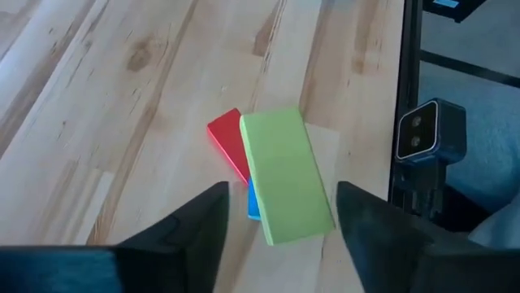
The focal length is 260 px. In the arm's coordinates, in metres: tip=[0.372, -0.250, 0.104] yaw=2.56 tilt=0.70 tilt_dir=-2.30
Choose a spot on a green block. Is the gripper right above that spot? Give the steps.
Green block: at (283, 176)
Where the gripper would land: (283, 196)
Offset right in the picture ~ 0.000 m
Offset up in the picture ~ 0.009 m
Picture right, in the arm's axes = (cos(yaw), sin(yaw)) = (cos(2.56), sin(2.56)) = (-0.836, 0.549)
Picture up, in the arm's axes = (-sin(yaw), cos(yaw)) = (-0.549, -0.836)
Move = offset right * picture right + offset up * picture up = 0.000 * (-0.836, 0.549) + 0.009 * (-0.549, -0.836) = (-0.005, -0.008) m
New position = tip + move = (0.372, -0.250) + (-0.005, -0.008) = (0.367, -0.258) m
Length of the move = sqrt((-0.005)**2 + (-0.008)**2) = 0.009 m
Lined up (within 0.02 m)? 0.009 < 0.02, so yes
